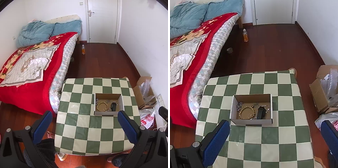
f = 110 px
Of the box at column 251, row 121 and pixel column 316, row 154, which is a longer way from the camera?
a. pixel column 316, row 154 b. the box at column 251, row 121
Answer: a
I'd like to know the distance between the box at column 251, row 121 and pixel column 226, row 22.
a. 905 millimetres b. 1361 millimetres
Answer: b
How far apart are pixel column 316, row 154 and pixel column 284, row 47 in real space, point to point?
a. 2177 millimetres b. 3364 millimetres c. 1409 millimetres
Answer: c
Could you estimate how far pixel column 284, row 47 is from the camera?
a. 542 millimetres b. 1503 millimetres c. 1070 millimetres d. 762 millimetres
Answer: b
